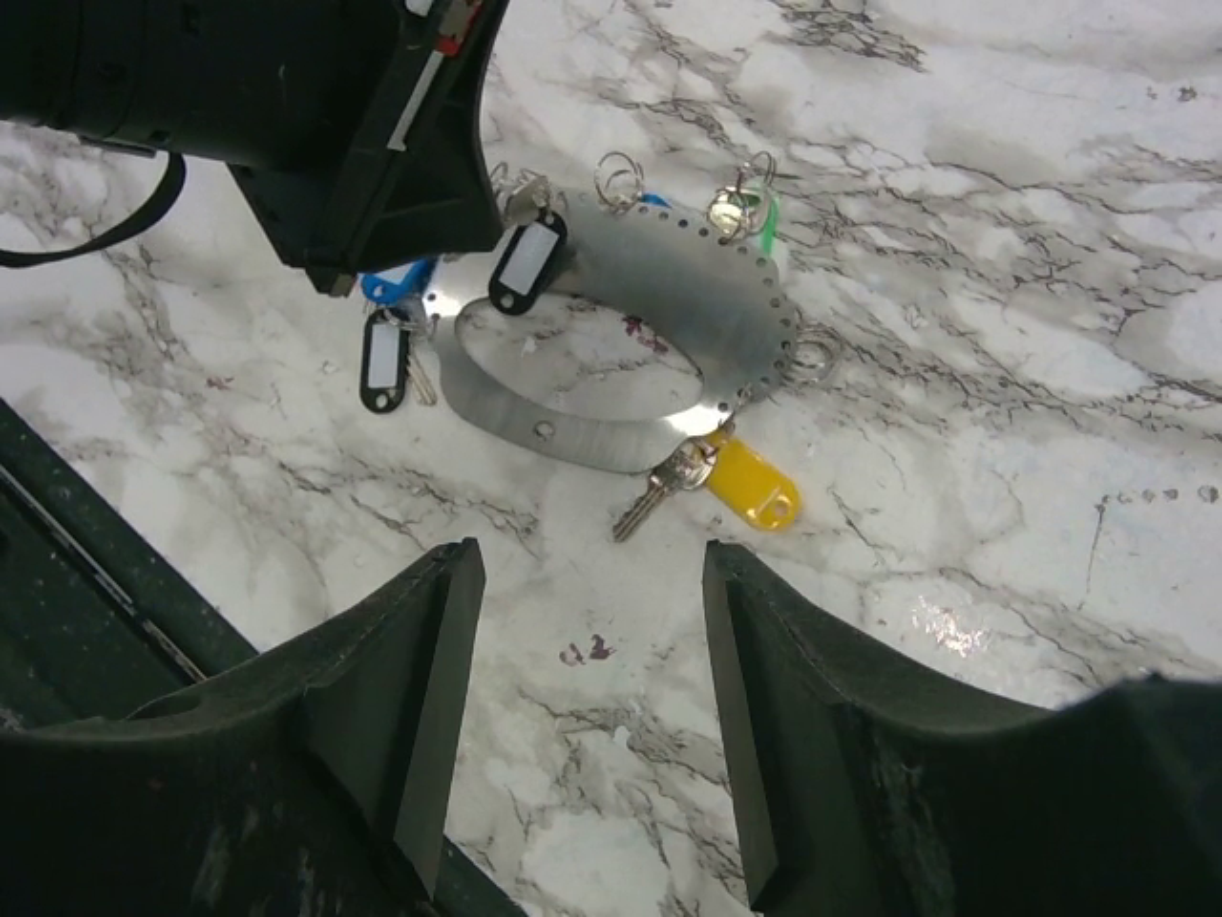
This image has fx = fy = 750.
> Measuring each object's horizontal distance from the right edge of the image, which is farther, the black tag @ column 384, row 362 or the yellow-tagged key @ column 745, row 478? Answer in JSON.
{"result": "the black tag"}
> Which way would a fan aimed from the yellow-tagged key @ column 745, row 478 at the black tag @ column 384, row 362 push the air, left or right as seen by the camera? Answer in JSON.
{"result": "left"}
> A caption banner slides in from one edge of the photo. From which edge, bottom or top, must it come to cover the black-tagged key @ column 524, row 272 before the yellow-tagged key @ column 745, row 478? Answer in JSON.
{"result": "top"}
